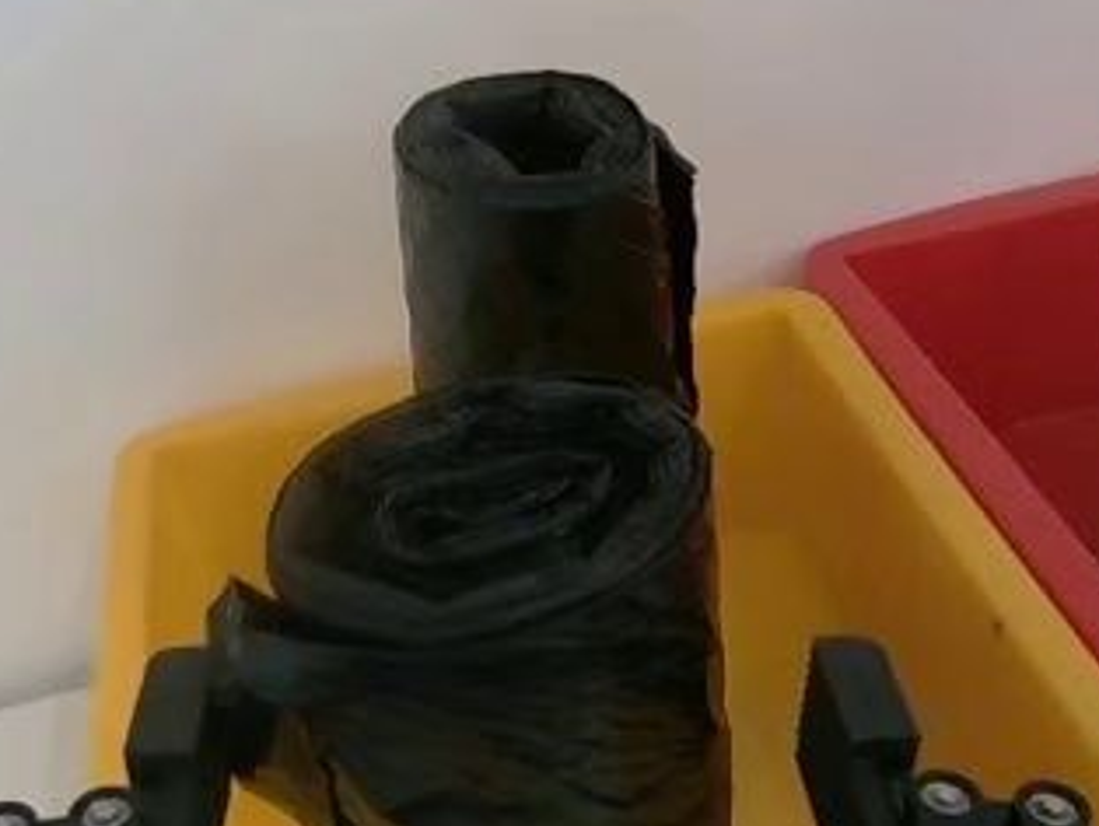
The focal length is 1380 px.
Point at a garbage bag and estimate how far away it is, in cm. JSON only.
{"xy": [484, 652], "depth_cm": 13.3}
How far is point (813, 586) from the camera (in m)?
0.364
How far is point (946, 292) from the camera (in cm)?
37.2
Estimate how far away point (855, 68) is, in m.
0.342
